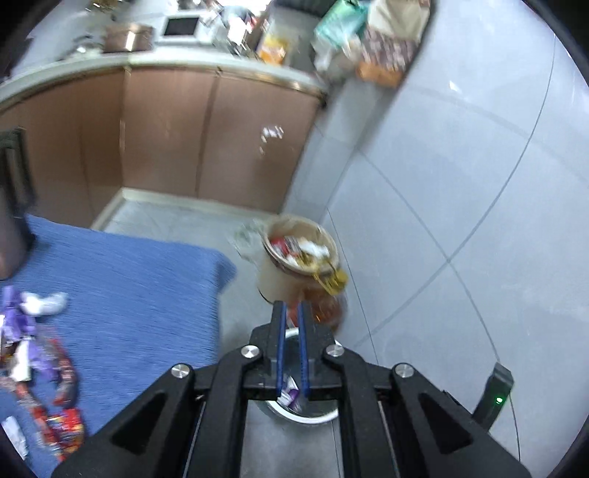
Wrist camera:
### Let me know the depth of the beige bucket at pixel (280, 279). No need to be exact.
~759 millimeters

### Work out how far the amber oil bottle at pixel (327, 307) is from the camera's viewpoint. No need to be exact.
~693 millimeters

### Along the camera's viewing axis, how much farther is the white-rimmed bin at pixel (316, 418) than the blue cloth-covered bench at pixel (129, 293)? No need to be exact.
~122 millimeters

